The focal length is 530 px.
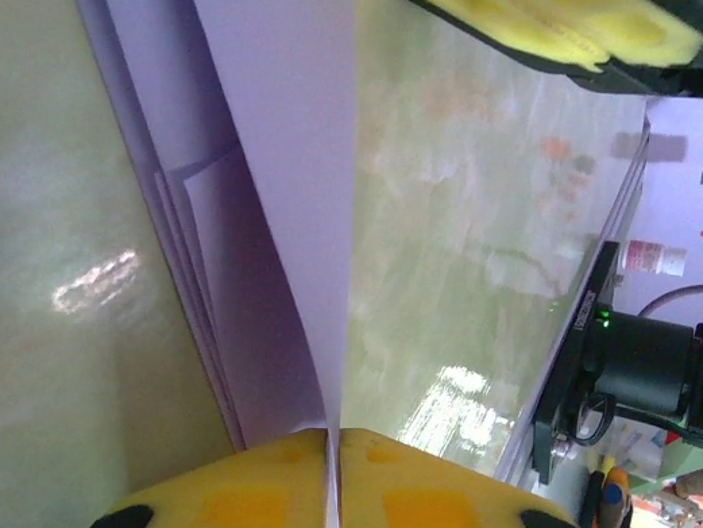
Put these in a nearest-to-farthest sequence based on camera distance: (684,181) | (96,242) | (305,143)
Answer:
(96,242)
(305,143)
(684,181)

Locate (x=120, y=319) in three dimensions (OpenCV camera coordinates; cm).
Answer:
(-2.8, 0.7, 6.3)

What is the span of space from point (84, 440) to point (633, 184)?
0.578m

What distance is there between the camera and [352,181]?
0.096 m

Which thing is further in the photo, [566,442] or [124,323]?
[566,442]

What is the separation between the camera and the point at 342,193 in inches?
3.68

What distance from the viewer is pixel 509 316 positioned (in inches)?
8.63

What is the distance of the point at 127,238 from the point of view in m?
0.061

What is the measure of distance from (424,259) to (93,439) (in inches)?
3.59

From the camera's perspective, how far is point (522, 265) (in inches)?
8.78

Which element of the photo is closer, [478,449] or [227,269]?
[227,269]

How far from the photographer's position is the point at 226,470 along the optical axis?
0.240 feet

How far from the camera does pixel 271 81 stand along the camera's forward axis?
0.243ft

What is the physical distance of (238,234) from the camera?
0.250ft

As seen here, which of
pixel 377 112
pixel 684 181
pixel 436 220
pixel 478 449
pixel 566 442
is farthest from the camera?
pixel 684 181

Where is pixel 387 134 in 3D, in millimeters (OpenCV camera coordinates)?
(7, -27, 109)

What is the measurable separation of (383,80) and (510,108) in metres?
0.083

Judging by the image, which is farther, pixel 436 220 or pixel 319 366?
pixel 436 220

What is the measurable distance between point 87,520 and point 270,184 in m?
0.050

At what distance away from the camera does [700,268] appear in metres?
0.641

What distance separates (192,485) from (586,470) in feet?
2.244

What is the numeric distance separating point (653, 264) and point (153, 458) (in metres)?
0.551

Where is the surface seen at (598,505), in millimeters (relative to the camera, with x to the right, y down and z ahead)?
(305, 299, 671)
